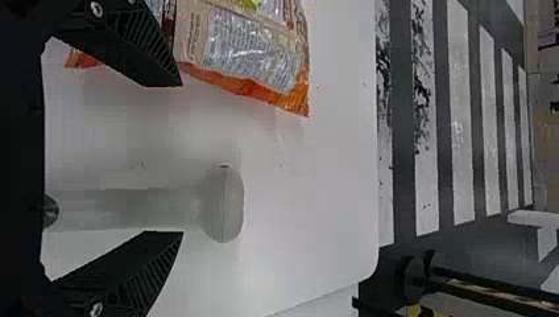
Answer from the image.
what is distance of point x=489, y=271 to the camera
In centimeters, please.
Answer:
Roughly 320.5 centimeters
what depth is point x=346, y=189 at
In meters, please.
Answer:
Roughly 0.440 meters
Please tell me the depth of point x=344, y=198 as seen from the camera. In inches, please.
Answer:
Roughly 17.2 inches
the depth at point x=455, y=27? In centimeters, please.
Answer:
Roughly 285.0 centimeters
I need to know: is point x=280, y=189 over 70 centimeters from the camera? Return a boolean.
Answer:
False
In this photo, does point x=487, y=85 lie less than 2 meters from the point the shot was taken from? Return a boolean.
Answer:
False
